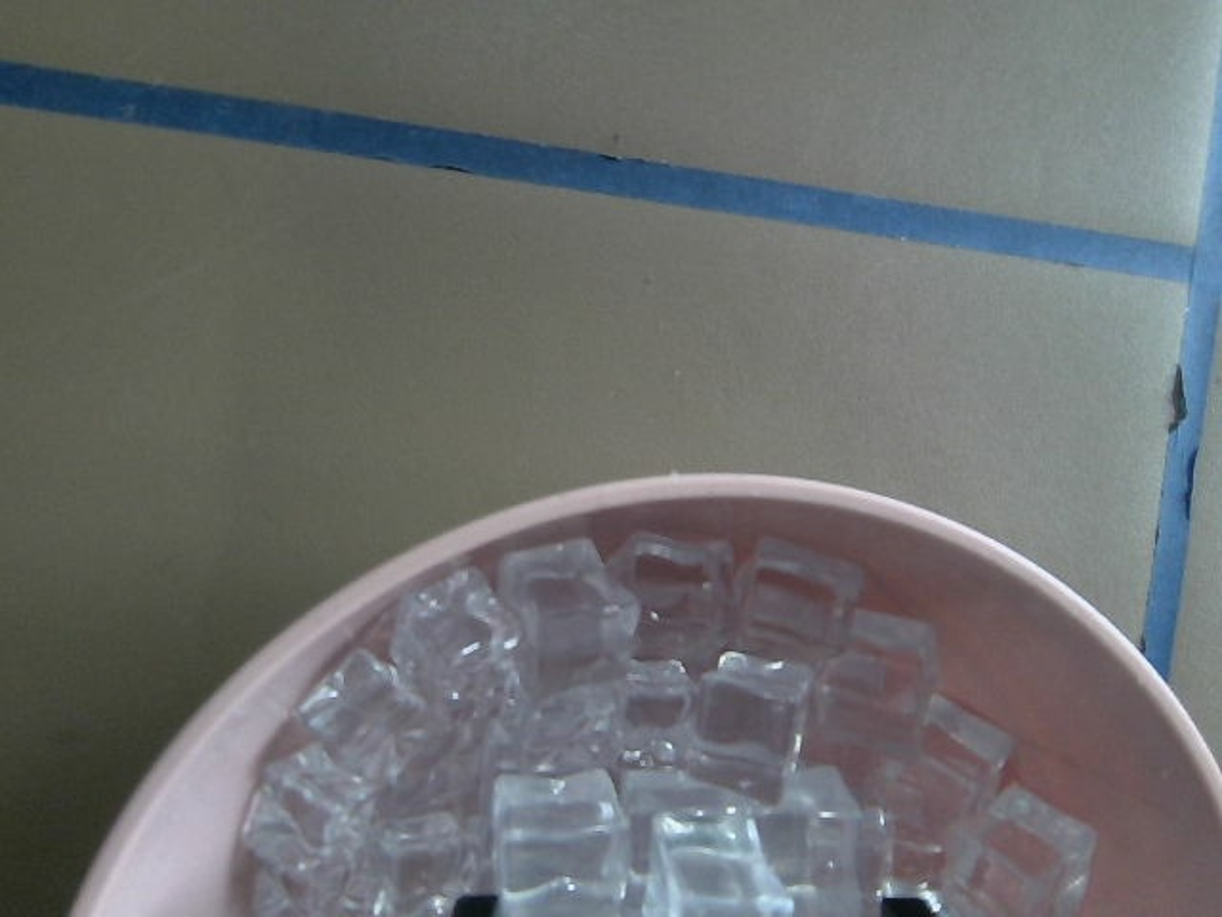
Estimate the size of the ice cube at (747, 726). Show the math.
Actual span ≈ 2.7 cm
Edge pixels: (736, 790), (759, 660)
Apparent span = √((759 − 736)² + (790 − 660)²) = 132 px
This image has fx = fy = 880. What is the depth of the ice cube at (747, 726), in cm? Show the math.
Distance = focal length × actual span / apparent span = 880 × 2.7 / 132 = 18.0 cm
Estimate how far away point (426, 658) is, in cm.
17.4
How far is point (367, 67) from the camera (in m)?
0.220
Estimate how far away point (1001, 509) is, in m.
0.248
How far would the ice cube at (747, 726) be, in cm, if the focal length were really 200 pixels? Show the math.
Distance = focal length × actual span / apparent span = 200 × 2.7 / 132 = 4.1 cm
